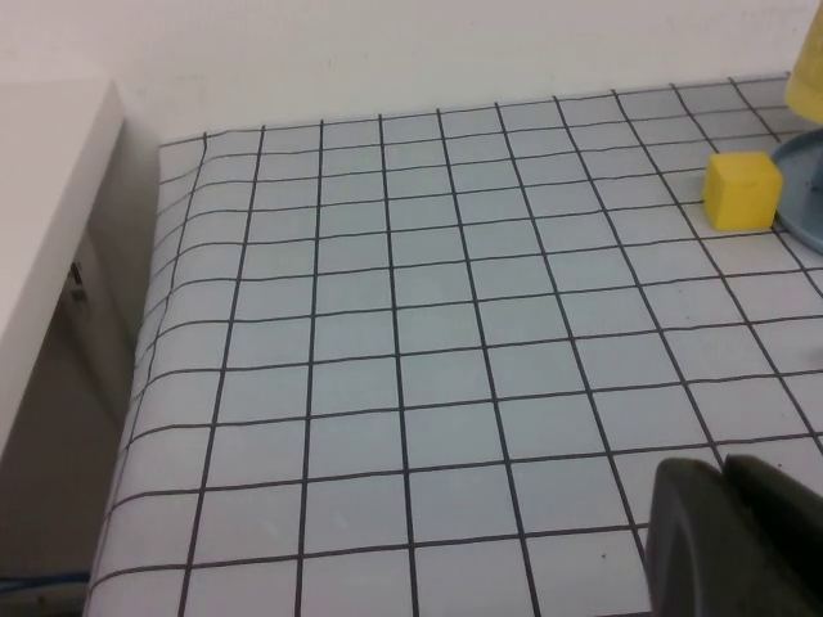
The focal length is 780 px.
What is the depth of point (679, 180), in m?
0.604
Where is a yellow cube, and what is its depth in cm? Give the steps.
Pixel: (743, 183)
Edge pixels: (743, 153), (743, 228)
Size in the image = 228 - 153 = 75 px
Physical size ≈ 5.2 cm
Depth = focal length · physical size / size in the image = 780 · 5.2 / 75 = 54.1 cm
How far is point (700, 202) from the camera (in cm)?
57.9
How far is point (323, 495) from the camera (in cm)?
39.9
